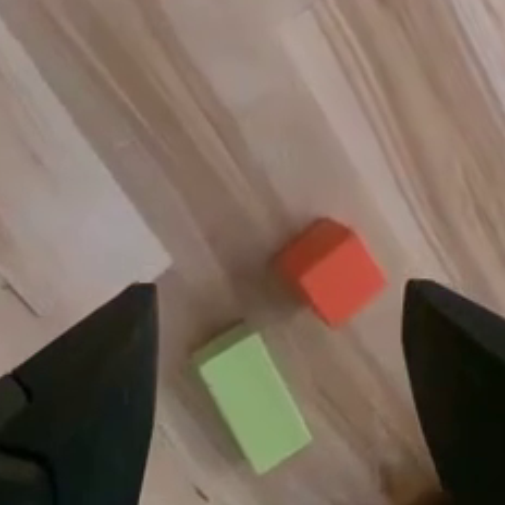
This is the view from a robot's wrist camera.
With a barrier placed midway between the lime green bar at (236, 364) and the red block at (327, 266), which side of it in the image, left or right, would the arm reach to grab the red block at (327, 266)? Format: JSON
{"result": "right"}
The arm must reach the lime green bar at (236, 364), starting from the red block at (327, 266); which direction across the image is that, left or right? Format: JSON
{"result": "left"}
